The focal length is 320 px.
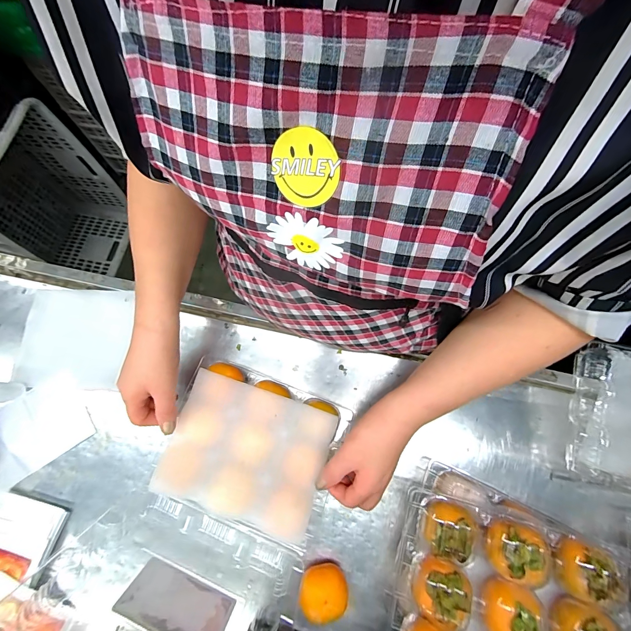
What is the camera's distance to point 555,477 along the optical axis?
1.367 feet

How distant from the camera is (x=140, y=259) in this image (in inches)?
14.11

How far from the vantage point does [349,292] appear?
302 mm

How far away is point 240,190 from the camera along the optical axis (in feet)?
0.638

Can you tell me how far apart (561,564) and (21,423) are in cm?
68.1

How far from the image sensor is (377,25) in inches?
4.94

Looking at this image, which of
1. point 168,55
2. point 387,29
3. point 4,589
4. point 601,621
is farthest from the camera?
point 4,589

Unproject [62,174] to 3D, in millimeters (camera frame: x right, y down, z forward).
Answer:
(-1051, -587, 1347)

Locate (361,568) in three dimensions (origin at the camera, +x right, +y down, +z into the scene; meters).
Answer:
(0.056, 0.309, 0.397)

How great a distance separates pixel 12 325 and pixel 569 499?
2.753 feet

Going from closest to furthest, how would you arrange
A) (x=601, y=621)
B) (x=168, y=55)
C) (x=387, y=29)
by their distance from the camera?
(x=387, y=29) < (x=168, y=55) < (x=601, y=621)

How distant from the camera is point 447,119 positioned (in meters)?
0.139

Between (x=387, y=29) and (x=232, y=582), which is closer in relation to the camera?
(x=387, y=29)

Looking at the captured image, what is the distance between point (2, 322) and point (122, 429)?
0.274 m

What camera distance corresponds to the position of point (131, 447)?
44.4 cm

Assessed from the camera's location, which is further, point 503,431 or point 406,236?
point 503,431

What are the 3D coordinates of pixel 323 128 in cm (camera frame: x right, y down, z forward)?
(0.4, -9.2, 15.9)

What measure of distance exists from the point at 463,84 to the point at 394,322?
0.227 meters

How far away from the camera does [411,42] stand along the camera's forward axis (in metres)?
0.126

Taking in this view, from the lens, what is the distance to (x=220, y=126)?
0.554 feet

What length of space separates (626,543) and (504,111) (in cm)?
53.9

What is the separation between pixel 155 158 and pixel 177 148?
31 millimetres

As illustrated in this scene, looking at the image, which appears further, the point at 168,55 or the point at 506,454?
the point at 506,454
